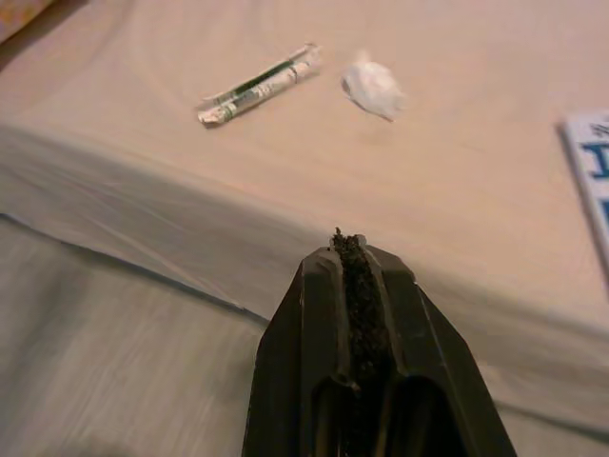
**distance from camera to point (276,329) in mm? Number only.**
73

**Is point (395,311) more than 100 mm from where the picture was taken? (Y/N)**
N

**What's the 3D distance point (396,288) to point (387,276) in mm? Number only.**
3

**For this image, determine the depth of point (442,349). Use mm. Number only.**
65

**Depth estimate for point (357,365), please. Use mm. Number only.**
63

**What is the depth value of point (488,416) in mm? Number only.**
58

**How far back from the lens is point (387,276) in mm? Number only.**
77

